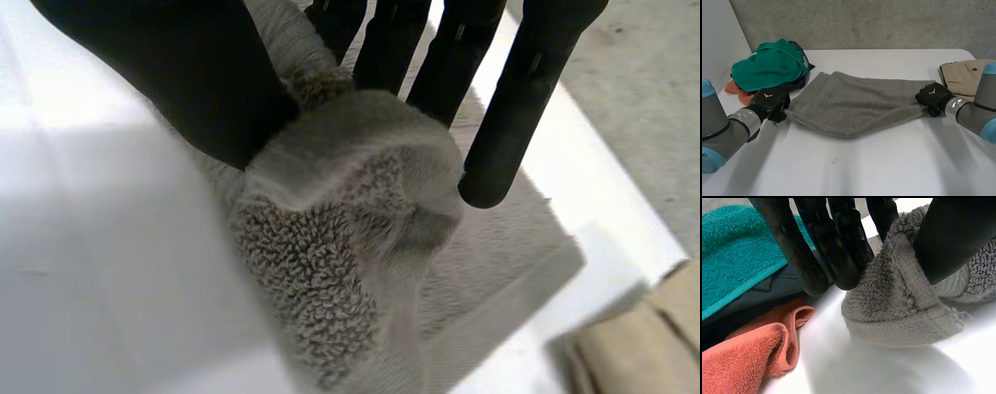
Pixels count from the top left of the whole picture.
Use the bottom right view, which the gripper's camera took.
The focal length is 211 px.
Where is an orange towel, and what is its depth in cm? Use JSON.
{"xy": [742, 365], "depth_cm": 17.1}
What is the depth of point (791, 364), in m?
0.20
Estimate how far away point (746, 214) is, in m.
0.21
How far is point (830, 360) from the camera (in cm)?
18.6
